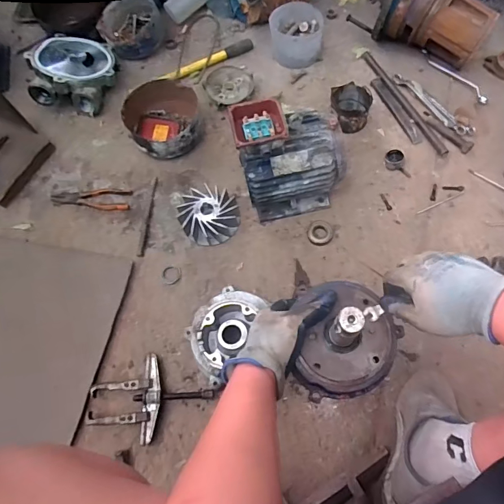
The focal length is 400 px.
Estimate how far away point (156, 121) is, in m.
0.973
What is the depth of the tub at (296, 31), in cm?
113.1
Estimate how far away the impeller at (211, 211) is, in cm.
92.8
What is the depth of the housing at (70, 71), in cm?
107.4
